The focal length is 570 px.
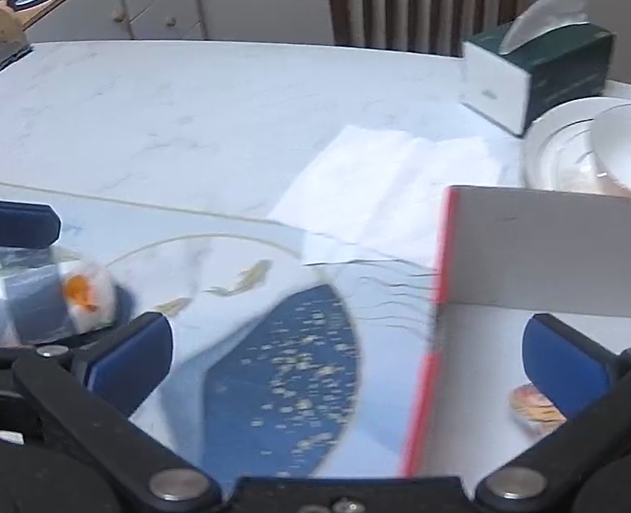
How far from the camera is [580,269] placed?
0.34 m

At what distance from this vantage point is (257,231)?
1.514ft

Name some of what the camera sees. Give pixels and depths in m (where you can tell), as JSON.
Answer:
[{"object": "white paper sheet", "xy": [401, 169], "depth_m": 0.486}, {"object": "blue patterned mat", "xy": [279, 376], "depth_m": 0.369}, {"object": "small round sticker", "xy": [536, 407]}, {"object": "green tissue box", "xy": [540, 73], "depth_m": 0.460}]

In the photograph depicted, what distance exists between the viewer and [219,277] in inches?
17.01

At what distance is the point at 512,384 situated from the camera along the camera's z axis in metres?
0.34

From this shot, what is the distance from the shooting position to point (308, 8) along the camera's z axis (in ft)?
4.20

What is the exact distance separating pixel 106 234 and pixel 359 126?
0.26 meters

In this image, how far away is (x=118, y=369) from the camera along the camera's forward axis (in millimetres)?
105

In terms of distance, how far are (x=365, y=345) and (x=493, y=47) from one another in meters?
0.30

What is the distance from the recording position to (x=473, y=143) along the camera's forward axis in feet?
1.66

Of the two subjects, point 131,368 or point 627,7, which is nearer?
point 131,368

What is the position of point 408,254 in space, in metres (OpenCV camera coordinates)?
(0.070, -0.001, 0.426)

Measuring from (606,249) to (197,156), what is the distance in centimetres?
38.0

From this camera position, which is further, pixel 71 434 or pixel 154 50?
pixel 154 50

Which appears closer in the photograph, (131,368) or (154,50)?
(131,368)

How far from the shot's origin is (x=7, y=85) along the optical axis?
710 millimetres

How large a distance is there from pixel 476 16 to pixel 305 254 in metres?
0.91

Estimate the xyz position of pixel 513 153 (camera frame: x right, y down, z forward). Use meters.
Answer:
(0.180, -0.091, 0.492)
